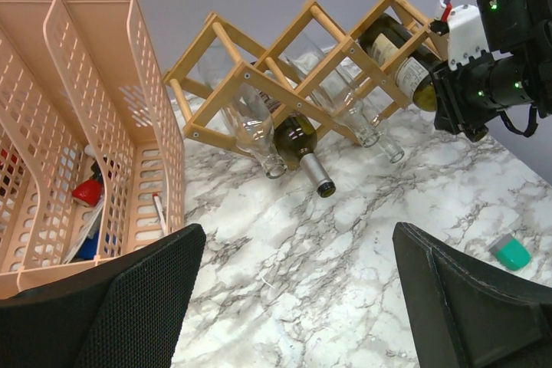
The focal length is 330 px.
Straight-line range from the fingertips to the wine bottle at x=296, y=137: 38.8 centimetres.
